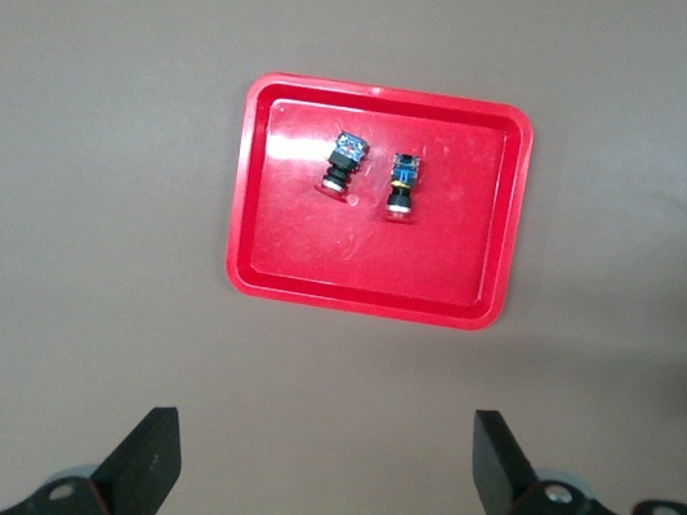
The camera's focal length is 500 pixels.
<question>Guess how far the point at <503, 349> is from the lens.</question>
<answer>61.7 centimetres.</answer>
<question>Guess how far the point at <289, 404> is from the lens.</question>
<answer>64.8 centimetres.</answer>
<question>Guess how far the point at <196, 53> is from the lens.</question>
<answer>60.6 centimetres.</answer>
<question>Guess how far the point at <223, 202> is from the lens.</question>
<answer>62.5 centimetres.</answer>
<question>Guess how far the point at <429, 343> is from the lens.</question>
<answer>62.4 centimetres.</answer>
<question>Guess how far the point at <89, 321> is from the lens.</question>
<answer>65.7 centimetres.</answer>
